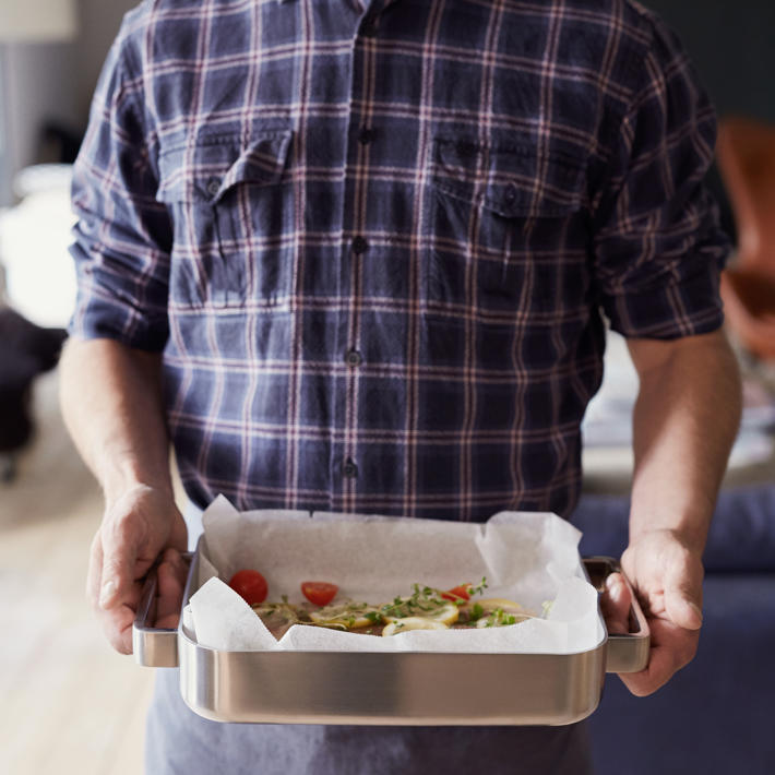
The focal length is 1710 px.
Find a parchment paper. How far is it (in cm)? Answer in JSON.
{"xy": [391, 572], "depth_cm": 139.1}
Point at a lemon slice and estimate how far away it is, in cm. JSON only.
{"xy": [433, 615], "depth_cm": 131.6}
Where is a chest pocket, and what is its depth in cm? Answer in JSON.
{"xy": [230, 219], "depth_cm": 143.9}
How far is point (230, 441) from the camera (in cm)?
145.6
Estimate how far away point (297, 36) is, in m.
1.441
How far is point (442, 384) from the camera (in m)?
1.421
